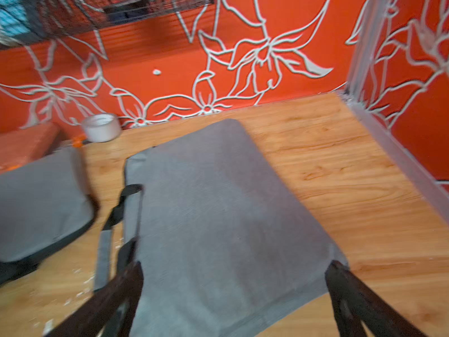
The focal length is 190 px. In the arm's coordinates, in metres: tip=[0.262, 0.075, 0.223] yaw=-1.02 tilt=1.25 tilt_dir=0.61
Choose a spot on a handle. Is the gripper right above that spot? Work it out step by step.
Handle: at (106, 256)
Spot straight below the gripper: (266, 331)
Error right in the image ≈ -0.283 m
Error up in the image ≈ 0.102 m
Image right, in the arm's axes = (cos(yaw), sin(yaw)) = (cos(-1.02), sin(-1.02)) = (0.523, -0.852)
Image up, in the arm's axes = (-sin(yaw), cos(yaw)) = (0.852, 0.523)
Move = error right × image right + error up × image up = -0.283 × (0.523, -0.852) + 0.102 × (0.852, 0.523) = (-0.061, 0.294) m
New position = tip + move = (0.262, 0.075) + (-0.061, 0.294) = (0.201, 0.369) m
Distance to move = √((-0.061)² + 0.294²) = 0.300 m
Lined up (within 0.02 m)? 0.300 ≥ 0.02, so no
